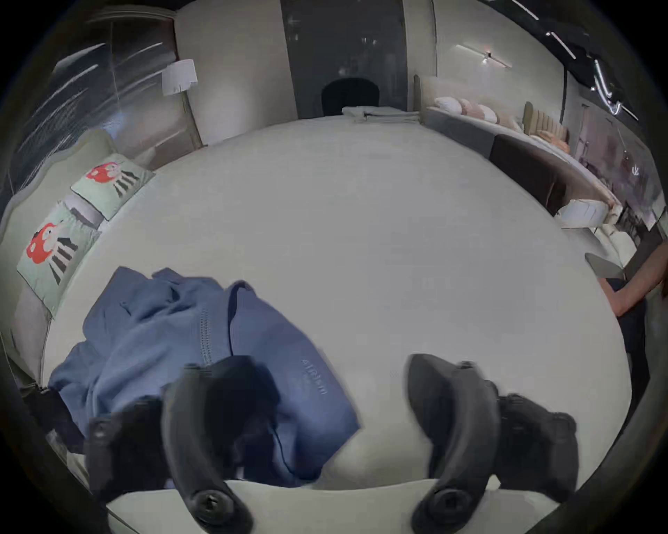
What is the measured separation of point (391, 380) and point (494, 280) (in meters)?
0.15

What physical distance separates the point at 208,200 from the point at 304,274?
0.29 meters

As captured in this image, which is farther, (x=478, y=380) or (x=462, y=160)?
(x=462, y=160)

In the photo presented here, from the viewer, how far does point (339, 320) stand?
0.15 metres

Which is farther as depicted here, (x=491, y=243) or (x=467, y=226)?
(x=467, y=226)

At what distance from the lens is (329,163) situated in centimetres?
36.1

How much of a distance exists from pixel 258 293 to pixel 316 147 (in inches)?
17.10

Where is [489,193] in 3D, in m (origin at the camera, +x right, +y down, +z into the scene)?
(0.283, -0.135, 0.271)

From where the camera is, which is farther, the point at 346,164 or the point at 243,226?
the point at 346,164

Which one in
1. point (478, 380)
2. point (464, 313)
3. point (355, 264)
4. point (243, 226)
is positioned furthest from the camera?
point (243, 226)

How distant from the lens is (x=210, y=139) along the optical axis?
6.333ft

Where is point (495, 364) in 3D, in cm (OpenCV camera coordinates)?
(13.1, 7.8, 11.1)

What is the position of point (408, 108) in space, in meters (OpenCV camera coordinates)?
(1.026, -2.198, 2.011)

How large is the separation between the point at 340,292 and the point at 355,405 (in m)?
0.09

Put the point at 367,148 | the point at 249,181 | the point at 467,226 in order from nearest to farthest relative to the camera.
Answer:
the point at 467,226
the point at 249,181
the point at 367,148

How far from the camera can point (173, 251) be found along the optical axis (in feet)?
0.77

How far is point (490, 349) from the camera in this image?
0.395 ft

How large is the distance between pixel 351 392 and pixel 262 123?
2817 mm

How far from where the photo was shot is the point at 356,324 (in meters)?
0.15

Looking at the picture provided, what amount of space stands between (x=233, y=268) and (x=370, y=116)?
0.81 m

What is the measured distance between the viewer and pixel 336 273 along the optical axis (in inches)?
7.25

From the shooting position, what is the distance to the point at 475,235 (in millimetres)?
204

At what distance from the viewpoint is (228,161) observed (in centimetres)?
50.0
